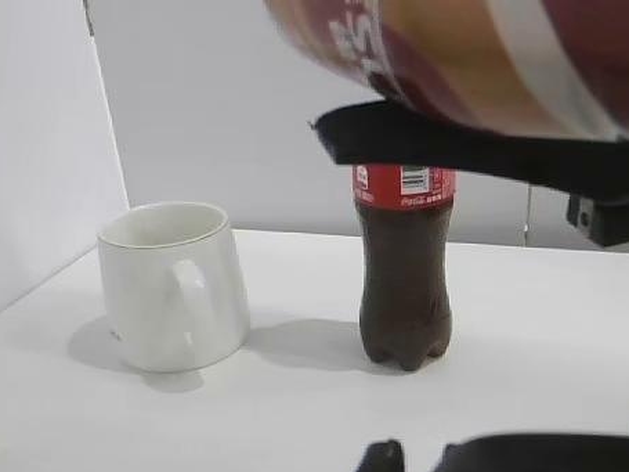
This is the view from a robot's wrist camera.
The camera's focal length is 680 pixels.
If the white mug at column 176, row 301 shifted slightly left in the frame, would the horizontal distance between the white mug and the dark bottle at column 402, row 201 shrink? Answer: No
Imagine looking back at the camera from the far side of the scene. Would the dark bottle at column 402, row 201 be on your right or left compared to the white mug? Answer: Left
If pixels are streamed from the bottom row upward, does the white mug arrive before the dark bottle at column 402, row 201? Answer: Yes
